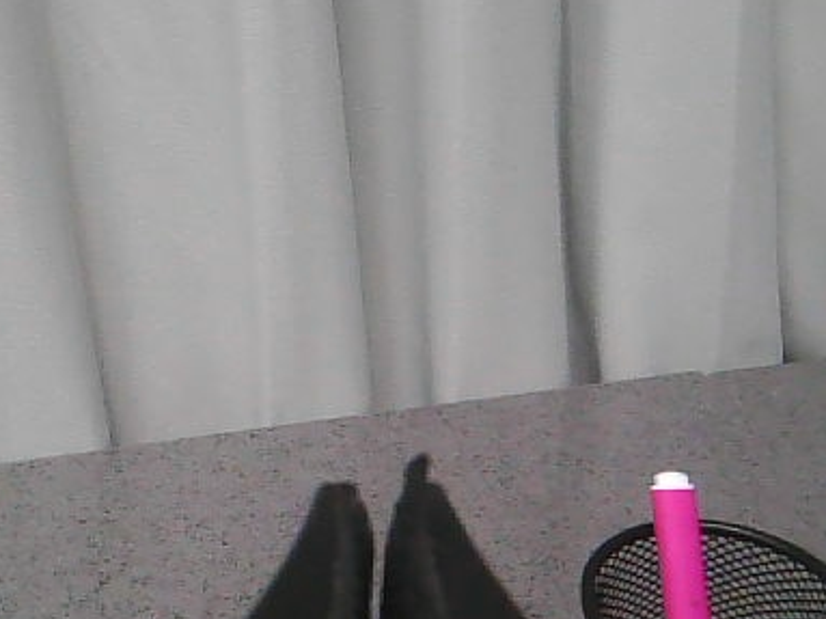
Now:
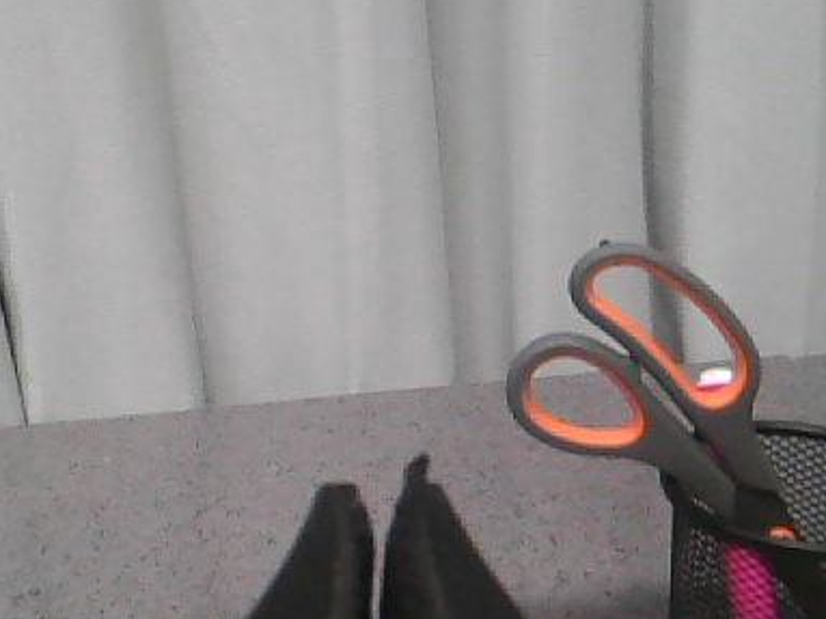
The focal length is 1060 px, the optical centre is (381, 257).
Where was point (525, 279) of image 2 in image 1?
[442, 306]
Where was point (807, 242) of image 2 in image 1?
[723, 262]
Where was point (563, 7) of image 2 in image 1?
[481, 33]
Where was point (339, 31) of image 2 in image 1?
[245, 62]
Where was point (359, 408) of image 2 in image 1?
[273, 445]
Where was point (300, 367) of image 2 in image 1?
[212, 399]
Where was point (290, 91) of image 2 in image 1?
[194, 119]
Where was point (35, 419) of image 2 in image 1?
out of view
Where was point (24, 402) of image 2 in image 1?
out of view
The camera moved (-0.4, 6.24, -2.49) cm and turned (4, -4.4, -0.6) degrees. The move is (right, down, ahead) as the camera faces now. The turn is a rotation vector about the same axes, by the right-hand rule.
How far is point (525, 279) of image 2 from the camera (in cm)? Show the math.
In image 1: (442, 306)
Lens distortion: small
Corrected for the turn = (442, 306) rotated by (-4, 4.4, 0.6) degrees = (524, 382)
Disparity in y = 382 − 279 = 103 px
Pixels from centre = 382 − 257 = 125 px
Depth = (focal length × move down − pixels from centre × move ahead) ÷ disparity = (1060 × 6.24 − 125 × (-2.49)) ÷ 103 = (6614.4 − (-311.25)) ÷ 103 = 6925.65 ÷ 103 = 67.2 cm
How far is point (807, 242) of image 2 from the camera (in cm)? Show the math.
In image 1: (723, 262)
Lens distortion: small
Corrected for the turn = (723, 262) rotated by (-4, 4.4, 0.6) degrees = (816, 342)
Disparity in y = 342 − 242 = 100 px
Pixels from centre = 342 − 257 = 85 px
Depth = (focal length × move down − pixels from centre × move ahead) ÷ disparity = (1060 × 6.24 − 85 × (-2.49)) ÷ 100 = (6614.4 − (-211.65)) ÷ 100 = 6826.05 ÷ 100 = 68.3 cm
